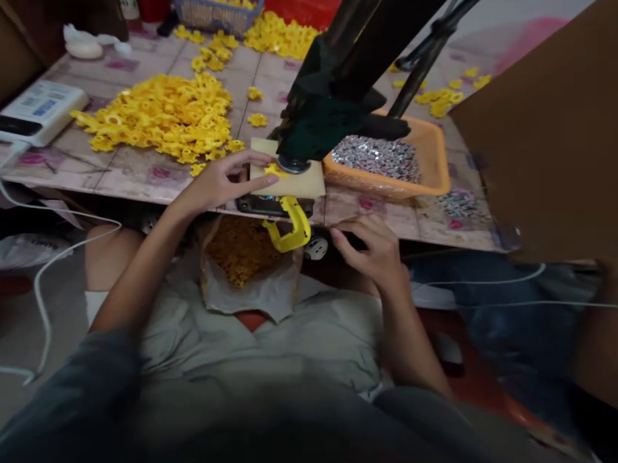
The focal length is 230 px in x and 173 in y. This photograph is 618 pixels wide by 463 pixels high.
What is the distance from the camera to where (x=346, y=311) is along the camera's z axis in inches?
18.58

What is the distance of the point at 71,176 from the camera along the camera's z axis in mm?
245

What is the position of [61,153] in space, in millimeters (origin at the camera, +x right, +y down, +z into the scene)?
(-354, -149, 248)

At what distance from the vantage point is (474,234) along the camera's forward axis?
49.8cm

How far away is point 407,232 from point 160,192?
40.6cm

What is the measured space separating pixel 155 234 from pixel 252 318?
0.390 m

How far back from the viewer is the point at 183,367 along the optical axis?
0.335 metres

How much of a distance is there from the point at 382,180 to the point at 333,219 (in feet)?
0.360

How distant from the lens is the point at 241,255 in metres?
0.780

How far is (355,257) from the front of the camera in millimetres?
342

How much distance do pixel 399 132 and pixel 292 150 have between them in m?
0.111

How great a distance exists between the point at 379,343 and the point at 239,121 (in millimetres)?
571

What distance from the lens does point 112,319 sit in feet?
0.824

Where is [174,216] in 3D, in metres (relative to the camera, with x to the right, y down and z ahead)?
(-0.164, -0.023, 0.252)

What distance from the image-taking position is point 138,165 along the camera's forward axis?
0.945ft

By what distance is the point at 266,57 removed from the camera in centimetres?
48.9

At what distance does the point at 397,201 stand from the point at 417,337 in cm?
27.5

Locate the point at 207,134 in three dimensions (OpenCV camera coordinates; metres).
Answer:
(-0.153, -0.199, 0.317)
